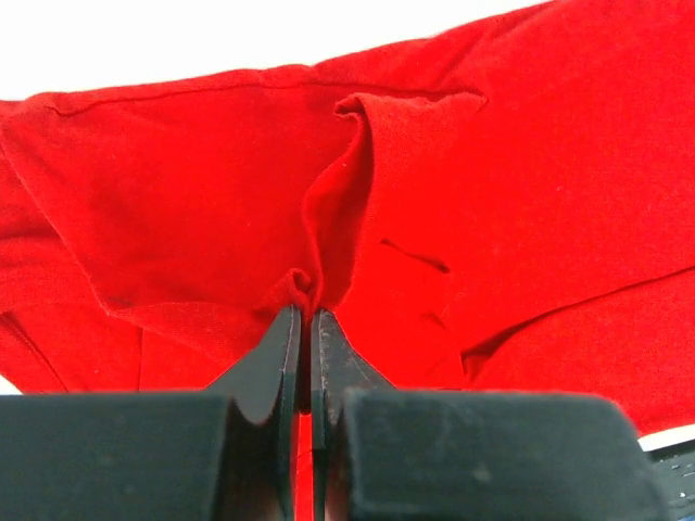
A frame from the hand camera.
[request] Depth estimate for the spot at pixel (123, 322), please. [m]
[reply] 0.243 meters
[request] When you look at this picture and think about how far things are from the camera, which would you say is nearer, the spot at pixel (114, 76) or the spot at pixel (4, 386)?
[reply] The spot at pixel (114, 76)
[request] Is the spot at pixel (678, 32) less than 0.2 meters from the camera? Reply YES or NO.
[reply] NO
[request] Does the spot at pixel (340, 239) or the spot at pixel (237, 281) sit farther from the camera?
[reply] The spot at pixel (237, 281)
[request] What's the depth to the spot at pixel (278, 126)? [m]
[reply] 0.226 meters
